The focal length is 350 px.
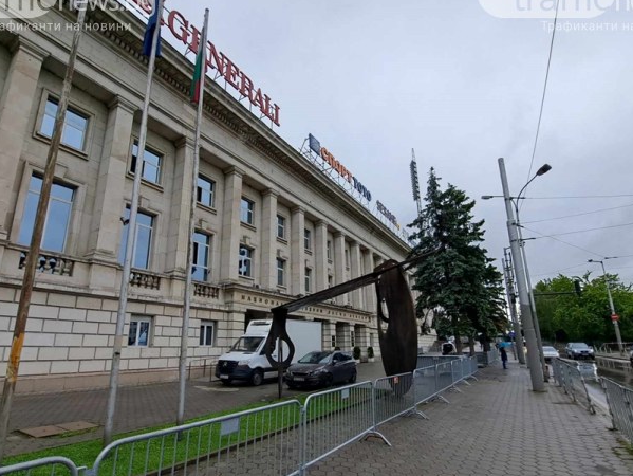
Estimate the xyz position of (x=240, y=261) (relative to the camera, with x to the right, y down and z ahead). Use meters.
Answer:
(-5.04, 1.60, 23.19)

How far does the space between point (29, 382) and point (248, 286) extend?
11127 millimetres

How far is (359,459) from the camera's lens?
573 cm

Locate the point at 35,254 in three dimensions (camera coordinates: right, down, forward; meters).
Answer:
(-4.09, 0.25, 5.10)

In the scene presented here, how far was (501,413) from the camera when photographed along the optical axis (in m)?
9.56

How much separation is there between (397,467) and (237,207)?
1850 cm

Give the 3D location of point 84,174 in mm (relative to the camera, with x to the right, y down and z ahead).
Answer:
(-10095, -2746, 15400)

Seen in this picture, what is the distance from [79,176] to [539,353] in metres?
21.0

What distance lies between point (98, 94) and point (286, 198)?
13597 mm

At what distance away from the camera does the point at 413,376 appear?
9.02 meters

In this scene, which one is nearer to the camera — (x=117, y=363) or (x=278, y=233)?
(x=117, y=363)

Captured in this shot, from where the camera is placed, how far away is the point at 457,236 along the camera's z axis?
24085 mm

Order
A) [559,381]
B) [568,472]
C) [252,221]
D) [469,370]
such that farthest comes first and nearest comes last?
[252,221], [469,370], [559,381], [568,472]

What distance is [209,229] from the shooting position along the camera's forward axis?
68.9ft

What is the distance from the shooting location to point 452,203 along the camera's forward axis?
24.5m

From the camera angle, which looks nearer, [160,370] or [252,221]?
[160,370]

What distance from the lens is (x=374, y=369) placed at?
23.8 meters

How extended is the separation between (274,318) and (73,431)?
5546 mm

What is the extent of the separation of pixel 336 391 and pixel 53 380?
11.5 meters

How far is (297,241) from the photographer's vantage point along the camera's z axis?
28.0 meters

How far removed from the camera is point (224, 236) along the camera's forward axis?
852 inches

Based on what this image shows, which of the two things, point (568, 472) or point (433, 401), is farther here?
point (433, 401)

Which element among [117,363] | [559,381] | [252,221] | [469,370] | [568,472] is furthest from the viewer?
[252,221]
